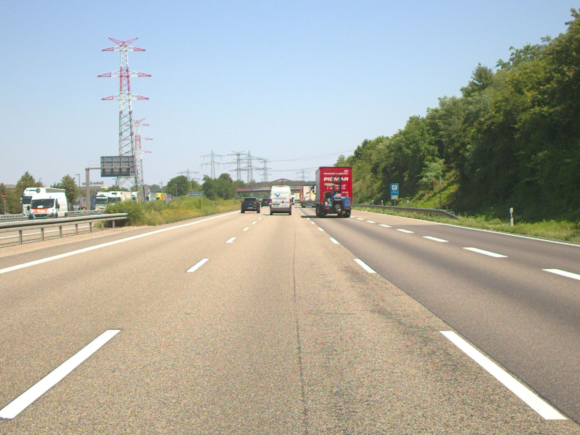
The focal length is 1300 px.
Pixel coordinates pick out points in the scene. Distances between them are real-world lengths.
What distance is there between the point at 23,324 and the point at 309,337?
3.74m

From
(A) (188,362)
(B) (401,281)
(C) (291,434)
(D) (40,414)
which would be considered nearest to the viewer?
(C) (291,434)

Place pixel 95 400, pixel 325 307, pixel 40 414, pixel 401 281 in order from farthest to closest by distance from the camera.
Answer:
pixel 401 281 > pixel 325 307 > pixel 95 400 > pixel 40 414

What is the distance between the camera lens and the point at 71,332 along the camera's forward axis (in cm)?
1510

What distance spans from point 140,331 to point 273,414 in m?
5.96

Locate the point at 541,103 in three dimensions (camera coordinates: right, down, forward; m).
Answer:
(14.36, -6.45, 74.34)

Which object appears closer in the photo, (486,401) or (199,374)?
(486,401)

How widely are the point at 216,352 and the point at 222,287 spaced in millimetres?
9542

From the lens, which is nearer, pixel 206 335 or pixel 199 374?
pixel 199 374

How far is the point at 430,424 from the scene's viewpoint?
9.03m

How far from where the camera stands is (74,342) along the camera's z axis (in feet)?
46.3

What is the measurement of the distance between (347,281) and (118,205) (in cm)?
4772

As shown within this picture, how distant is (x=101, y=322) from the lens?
16361 mm

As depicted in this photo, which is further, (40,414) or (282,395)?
(282,395)

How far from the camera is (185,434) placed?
8.65m

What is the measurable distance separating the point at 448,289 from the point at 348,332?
7.42 m

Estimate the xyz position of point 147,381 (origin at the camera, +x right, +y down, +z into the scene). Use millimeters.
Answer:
(-1214, 1383, 11129)

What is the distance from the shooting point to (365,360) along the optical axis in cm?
1254

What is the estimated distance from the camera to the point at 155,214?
239ft

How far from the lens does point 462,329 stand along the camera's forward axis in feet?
51.3

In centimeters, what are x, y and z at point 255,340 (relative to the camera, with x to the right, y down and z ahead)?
(-37, 134, 1434)

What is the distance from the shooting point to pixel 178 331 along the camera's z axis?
602 inches

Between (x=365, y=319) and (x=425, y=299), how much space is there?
11.3 ft
